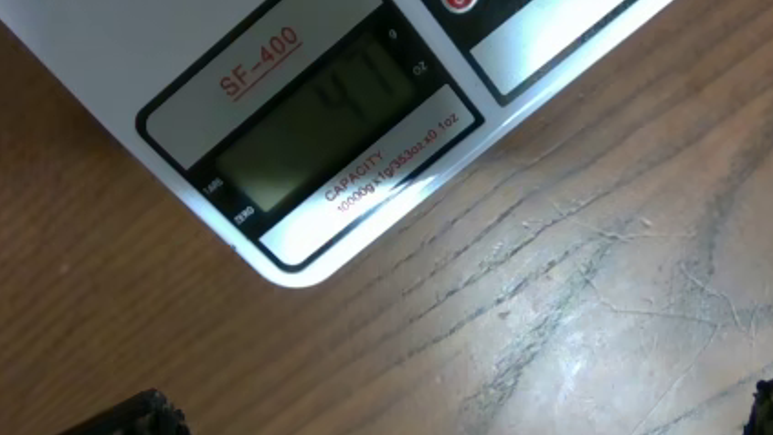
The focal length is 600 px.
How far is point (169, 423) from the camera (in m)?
0.095
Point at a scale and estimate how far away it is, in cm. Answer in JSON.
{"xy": [307, 46], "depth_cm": 14.3}
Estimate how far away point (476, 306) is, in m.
0.186
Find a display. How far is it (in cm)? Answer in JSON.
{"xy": [351, 101], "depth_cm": 14.9}
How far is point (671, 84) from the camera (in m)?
0.174
